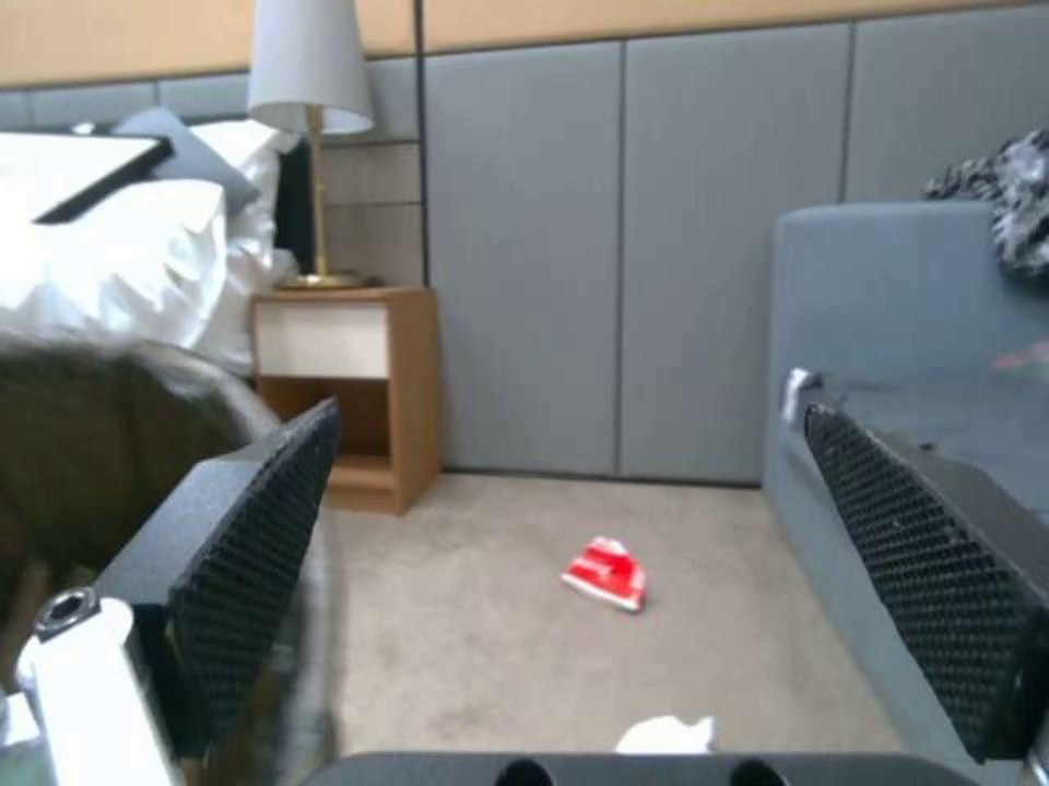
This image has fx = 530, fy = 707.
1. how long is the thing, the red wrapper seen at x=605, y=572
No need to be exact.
0.15 m.
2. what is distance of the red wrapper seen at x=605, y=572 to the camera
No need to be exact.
1.03 m.
